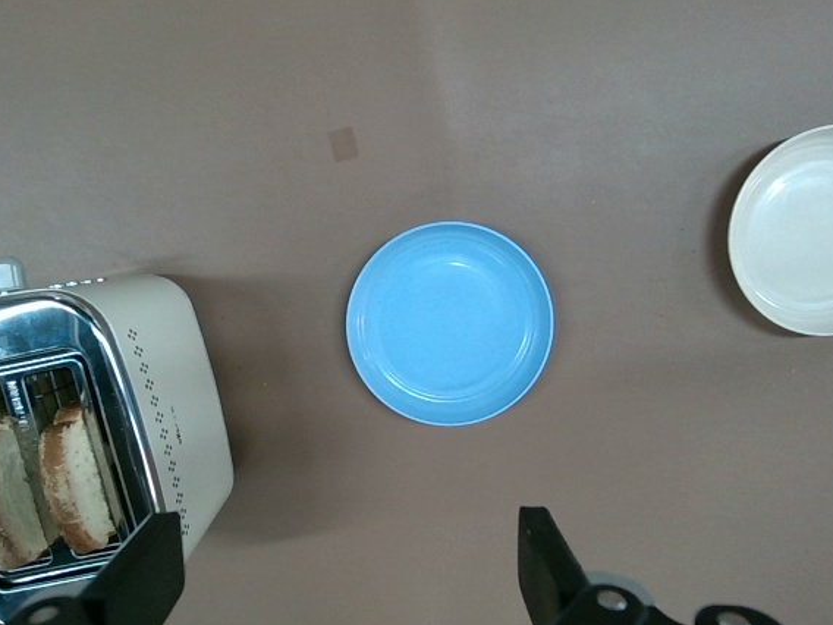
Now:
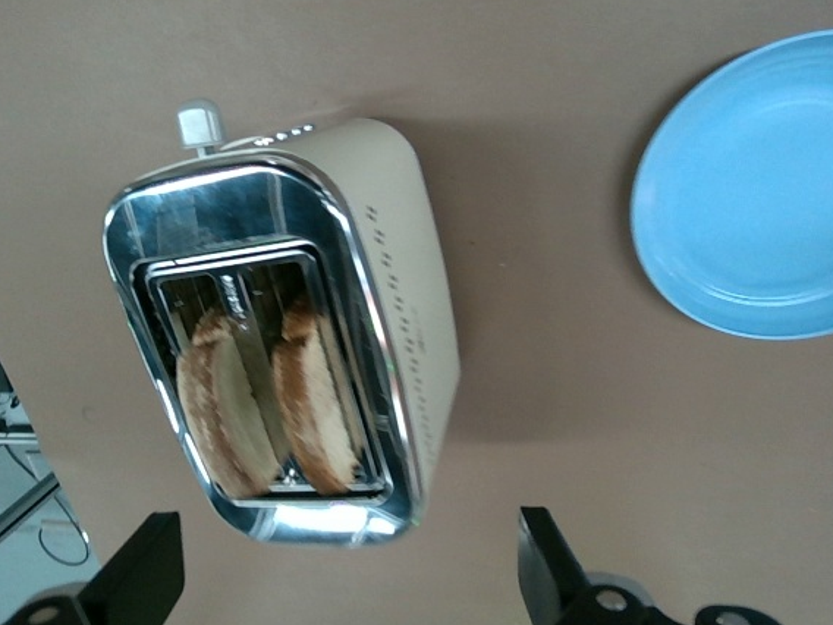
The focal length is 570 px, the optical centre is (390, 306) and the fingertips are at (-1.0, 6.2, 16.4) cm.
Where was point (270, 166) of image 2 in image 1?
[53, 300]
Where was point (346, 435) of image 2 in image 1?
[105, 505]
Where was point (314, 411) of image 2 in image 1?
[70, 474]
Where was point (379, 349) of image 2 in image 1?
[131, 431]
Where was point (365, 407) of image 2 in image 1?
[122, 482]
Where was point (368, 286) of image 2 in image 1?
[124, 384]
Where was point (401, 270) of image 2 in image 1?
[159, 377]
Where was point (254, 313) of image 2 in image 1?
[33, 411]
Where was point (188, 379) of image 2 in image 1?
out of view
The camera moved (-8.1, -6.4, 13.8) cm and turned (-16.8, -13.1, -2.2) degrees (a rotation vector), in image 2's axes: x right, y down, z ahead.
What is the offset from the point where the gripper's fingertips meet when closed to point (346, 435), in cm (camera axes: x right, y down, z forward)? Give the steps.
Same point in image 1: (105, 505)
Lens distortion: small
Without the rotation = (105, 505) rotated by (16.8, 13.1, 2.2) degrees = (261, 314)
Disparity in y = 314 - 435 = -121 px
Pixels from centre = 314 - 306 = 8 px
Depth = (focal length * move down - pixels from centre * move ahead) / disparity = (570 * (-6.4) - 8 * 13.8) / (-121) = (-3648 - 110.4) / (-121) = -3758.4 / (-121) = 31.1 cm
Right of the camera = (x - centre x) * depth / focal length = (346 - 390) * 31.1 / 570 = -2.4 cm
Down from the camera = (y - centre y) * depth / focal length = (435 - 306) * 31.1 / 570 = 7.0 cm
Offset = (right, down, depth) - fingertips = (-2.4, 7.0, 31.1) - (-1.0, 6.2, 16.4) = (-1.4, 0.8, 14.7) cm
Would closing now pinch that exact spot? no
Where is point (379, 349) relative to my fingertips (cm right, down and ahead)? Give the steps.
Same point in image 1: (131, 431)
Lens distortion: small
Without the rotation = (131, 431) rotated by (16.8, 13.1, 2.2) degrees = (278, 252)
Disparity in x = 278 - 379 = -101 px
Pixels from centre = 278 - 390 = -112 px
Depth = (focal length * move right - pixels from centre * move ahead) / disparity = (570 * (-8.1) - (-112) * 13.8) / (-101) = (-4617 - (-1545.6)) / (-101) = -3071.4 / (-101) = 30.4 cm
Right of the camera = (x - centre x) * depth / focal length = (379 - 390) * 30.4 / 570 = -0.6 cm
Down from the camera = (y - centre y) * depth / focal length = (349 - 306) * 30.4 / 570 = 2.3 cm
Offset = (right, down, depth) - fingertips = (-0.6, 2.3, 30.4) - (-1.0, 6.2, 16.4) = (0.4, -3.9, 14.0) cm
Would closing now pinch that exact spot? no
